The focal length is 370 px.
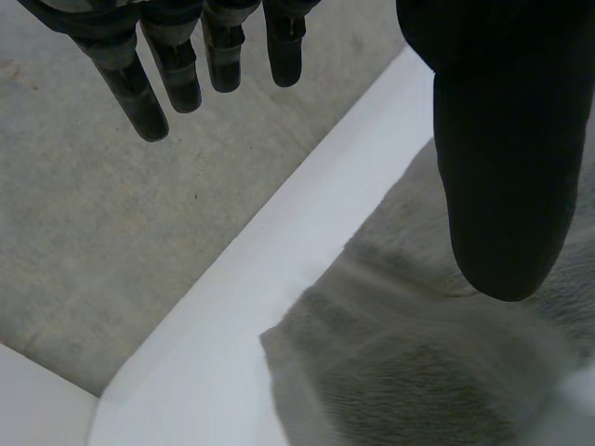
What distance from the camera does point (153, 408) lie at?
458mm

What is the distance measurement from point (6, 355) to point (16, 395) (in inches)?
3.35

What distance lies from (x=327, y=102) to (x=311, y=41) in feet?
0.370

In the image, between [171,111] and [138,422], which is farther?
[171,111]

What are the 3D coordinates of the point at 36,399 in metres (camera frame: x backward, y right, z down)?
(-0.504, -0.364, 0.241)

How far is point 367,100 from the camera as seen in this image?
674mm

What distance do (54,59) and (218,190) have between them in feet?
1.003

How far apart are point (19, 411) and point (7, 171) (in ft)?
1.091

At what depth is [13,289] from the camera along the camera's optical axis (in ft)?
1.814

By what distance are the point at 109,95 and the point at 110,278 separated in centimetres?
29.3

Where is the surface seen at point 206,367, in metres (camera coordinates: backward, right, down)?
(-0.450, -0.113, 0.175)

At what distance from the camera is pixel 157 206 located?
61.0cm

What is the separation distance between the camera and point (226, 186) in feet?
2.123

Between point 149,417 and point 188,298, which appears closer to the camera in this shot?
point 149,417

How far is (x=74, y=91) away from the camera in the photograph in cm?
54.8

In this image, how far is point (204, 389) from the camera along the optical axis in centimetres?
42.4

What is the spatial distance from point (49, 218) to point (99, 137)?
0.146 meters

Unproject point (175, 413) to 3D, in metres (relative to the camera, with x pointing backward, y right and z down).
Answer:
(-0.426, -0.145, 0.221)

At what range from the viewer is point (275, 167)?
2.213ft

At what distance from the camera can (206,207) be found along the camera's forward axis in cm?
63.9
